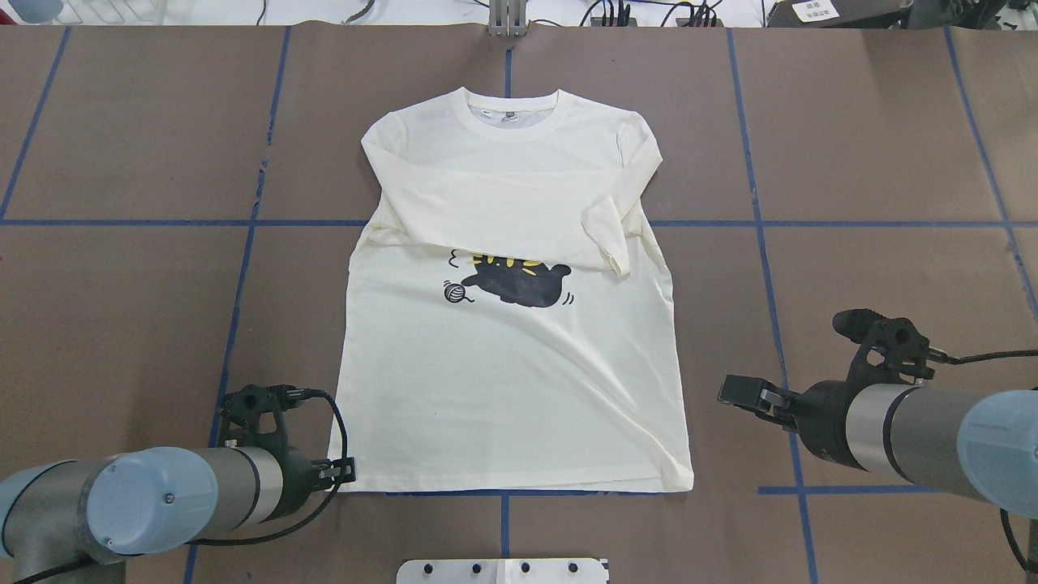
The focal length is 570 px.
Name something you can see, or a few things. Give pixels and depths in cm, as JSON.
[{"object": "blue plastic cup", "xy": [31, 11], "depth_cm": 107.9}, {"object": "aluminium frame post", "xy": [507, 18], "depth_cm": 99.1}]
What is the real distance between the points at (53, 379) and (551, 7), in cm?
109.6
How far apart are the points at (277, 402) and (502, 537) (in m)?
0.340
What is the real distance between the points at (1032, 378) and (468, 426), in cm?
81.8
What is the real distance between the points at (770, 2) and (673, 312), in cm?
78.6
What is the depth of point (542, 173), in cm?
93.1
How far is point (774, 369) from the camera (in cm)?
82.0
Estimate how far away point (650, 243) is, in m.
0.879
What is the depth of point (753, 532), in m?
0.740
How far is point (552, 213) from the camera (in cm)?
89.9
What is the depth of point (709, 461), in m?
0.773
